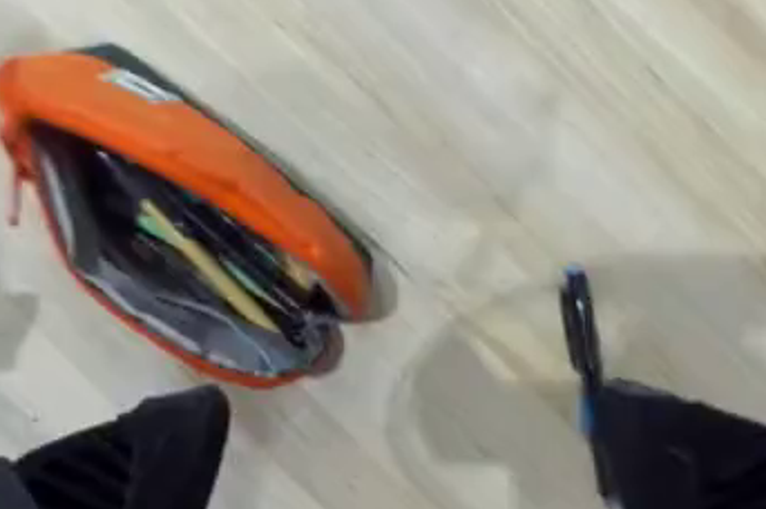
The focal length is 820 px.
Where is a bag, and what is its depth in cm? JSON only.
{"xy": [215, 260], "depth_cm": 44.1}
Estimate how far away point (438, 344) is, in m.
0.47
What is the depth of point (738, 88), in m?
0.43
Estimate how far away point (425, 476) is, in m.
0.47
